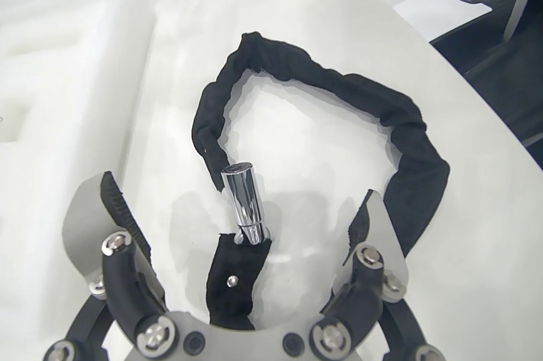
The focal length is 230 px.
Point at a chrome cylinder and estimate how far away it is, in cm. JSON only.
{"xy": [238, 177], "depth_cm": 12.2}
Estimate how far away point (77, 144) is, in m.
0.153
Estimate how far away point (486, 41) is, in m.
0.436
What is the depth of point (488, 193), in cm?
14.5
